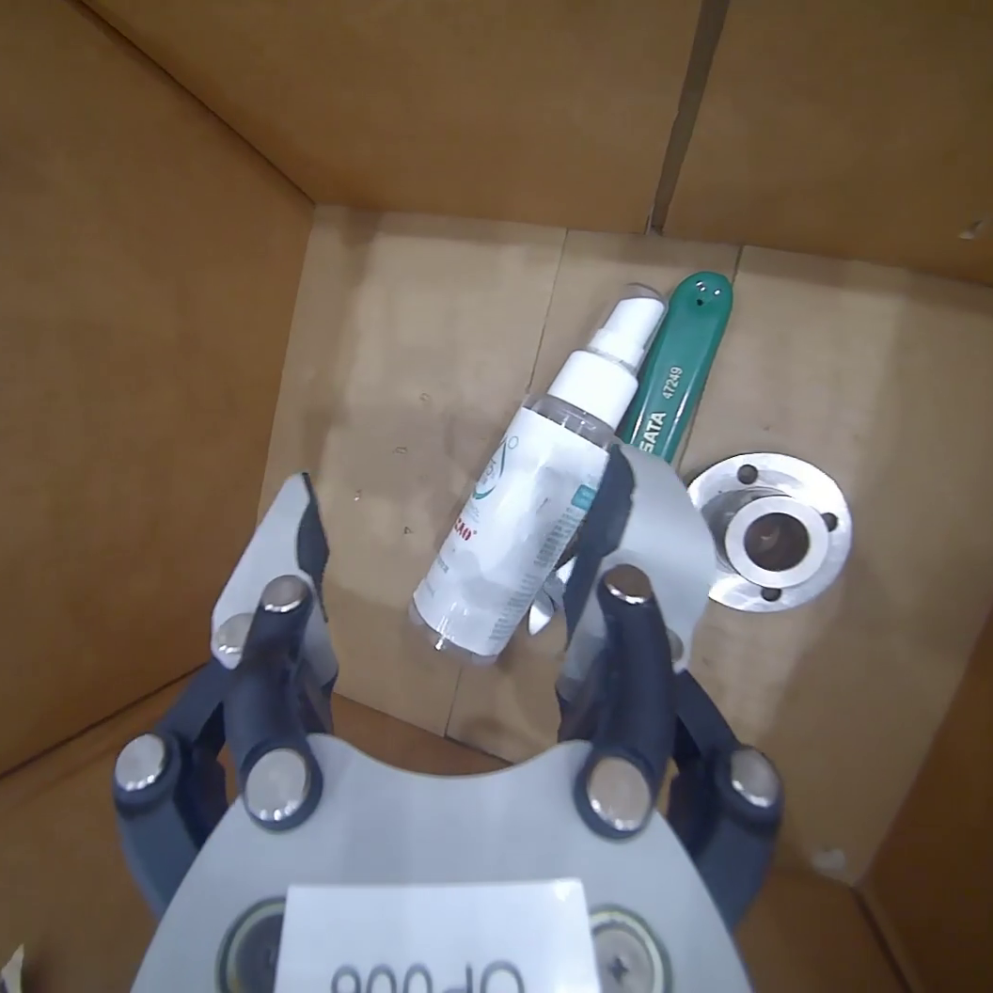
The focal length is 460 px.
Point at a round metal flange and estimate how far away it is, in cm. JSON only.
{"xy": [779, 518], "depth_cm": 14.1}
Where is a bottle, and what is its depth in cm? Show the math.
Position in the image: (524, 512)
Endpoints: (445, 649), (649, 288)
Size in pixels = √((649 − 445)² + (649 − 288)²) = 415 px
Actual size ≈ 14.9 cm
Depth = focal length × actual size ÷ size in pixels = 460 × 14.9 ÷ 415 = 16.5 cm
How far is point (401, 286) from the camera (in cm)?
19.2
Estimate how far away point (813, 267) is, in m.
0.147
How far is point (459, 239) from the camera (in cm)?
18.3
